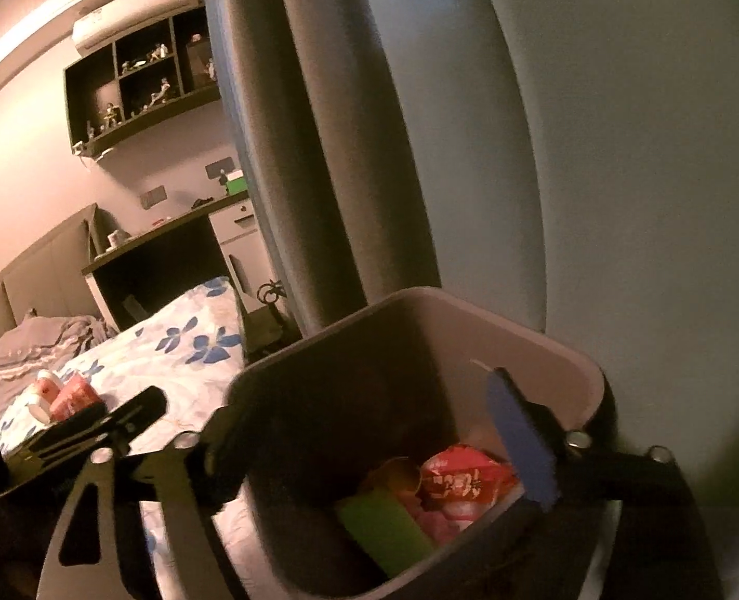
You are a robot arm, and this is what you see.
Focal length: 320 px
Taking depth into account, what's the distance between the grey trash bin at pixel (434, 329) and the point at (618, 274)?
about 215 mm
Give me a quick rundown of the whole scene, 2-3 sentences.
It's a bedroom seen from a gripper camera, with an open bin in front holding a red wrapper and something green. A bed is on the left, with a desk and a wall shelf of small figures behind it. Long curtains hang behind the bin and a large blue-grey surface fills the right side.
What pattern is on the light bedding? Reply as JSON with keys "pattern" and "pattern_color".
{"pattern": "floral", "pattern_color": "blue"}
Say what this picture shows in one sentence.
A gripper is held over an open bin with some colourful rubbish in it, next to a bed in a bedroom.
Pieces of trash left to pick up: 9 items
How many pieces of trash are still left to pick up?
9 items
Which one is less deep in the scene, the grey trash bin at pixel (434, 329) or the point at (489, 210)?
the point at (489, 210)
Distance from the point at (137, 239) to the point at (456, 412)?
about 1482 mm
